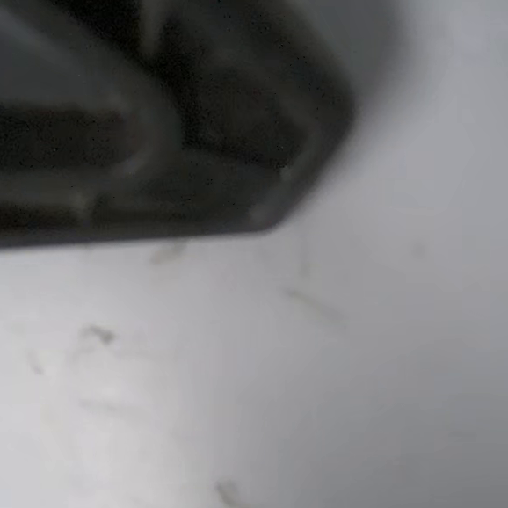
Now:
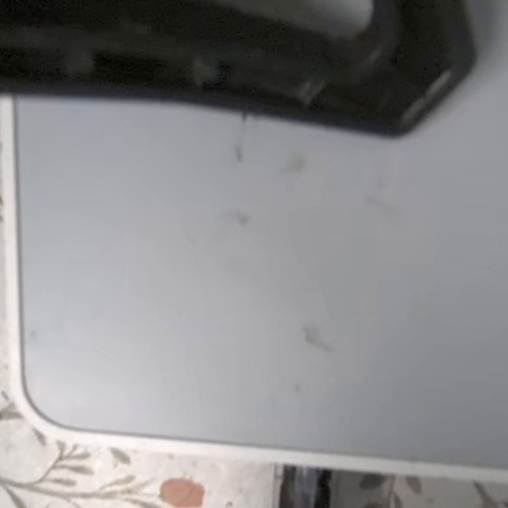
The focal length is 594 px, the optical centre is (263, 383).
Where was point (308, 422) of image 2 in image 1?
moved
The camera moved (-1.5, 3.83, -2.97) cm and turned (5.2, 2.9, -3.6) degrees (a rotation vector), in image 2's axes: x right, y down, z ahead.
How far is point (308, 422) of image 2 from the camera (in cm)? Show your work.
In image 1: it moved, so can't triangulate
Estimated depth ≈ 9.6 cm
